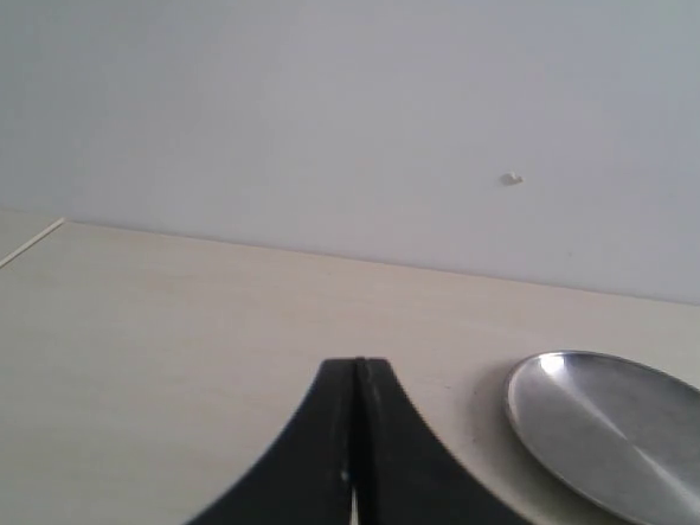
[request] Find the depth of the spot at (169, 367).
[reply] roughly 482 mm
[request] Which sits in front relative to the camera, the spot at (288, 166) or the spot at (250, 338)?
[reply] the spot at (250, 338)
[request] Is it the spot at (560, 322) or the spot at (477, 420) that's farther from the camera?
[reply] the spot at (560, 322)
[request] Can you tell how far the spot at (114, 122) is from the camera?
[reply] roughly 659 mm
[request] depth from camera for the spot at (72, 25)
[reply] roughly 613 mm
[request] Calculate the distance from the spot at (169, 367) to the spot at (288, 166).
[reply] roughly 282 mm
